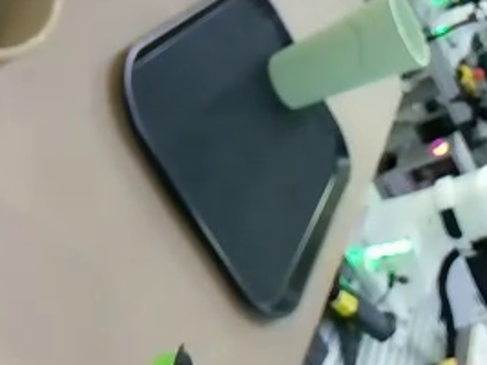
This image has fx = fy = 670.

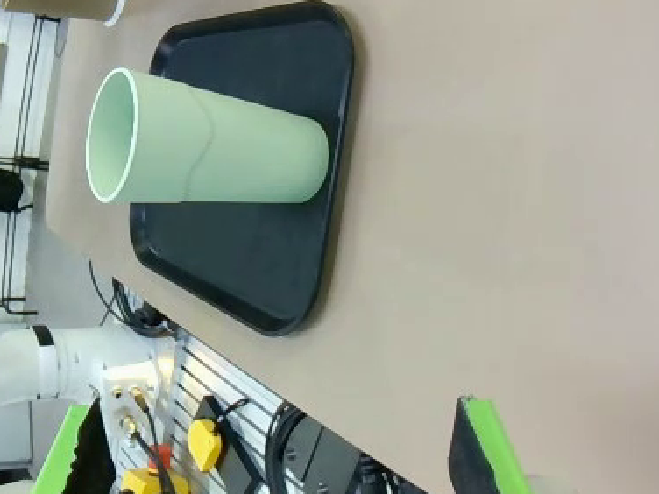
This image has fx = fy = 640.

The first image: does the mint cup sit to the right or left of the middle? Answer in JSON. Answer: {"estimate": "right"}
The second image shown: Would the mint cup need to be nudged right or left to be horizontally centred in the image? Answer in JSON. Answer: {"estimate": "right"}
